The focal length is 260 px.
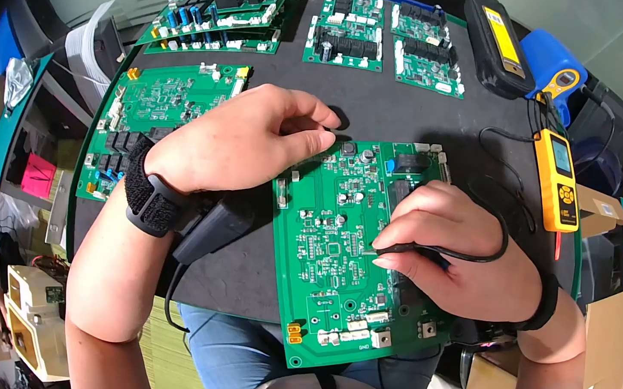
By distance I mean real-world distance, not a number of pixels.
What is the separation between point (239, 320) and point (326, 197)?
44.6cm

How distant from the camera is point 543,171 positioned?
247mm

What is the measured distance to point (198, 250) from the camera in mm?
184

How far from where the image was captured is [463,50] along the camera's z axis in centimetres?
31.5

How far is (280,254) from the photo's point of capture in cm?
21.7

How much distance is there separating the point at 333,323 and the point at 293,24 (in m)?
0.349

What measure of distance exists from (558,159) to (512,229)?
140 mm

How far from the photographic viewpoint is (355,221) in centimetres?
22.9

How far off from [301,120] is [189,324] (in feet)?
1.821

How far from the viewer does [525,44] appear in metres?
0.270

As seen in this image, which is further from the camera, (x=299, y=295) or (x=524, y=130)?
(x=524, y=130)

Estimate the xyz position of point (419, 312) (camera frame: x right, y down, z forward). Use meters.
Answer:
(0.095, 0.109, 0.208)

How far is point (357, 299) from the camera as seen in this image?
0.690ft

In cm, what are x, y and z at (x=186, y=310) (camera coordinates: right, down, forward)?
(-32.9, 28.2, 56.7)

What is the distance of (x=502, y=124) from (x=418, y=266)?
260 mm

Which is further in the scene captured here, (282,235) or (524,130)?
(524,130)

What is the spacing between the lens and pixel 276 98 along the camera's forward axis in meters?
0.171

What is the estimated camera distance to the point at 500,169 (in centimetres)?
25.5

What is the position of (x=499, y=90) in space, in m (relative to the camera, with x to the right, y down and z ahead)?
(0.257, -0.153, 0.280)

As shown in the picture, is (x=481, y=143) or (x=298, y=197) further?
(x=481, y=143)

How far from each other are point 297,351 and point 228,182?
0.149 m
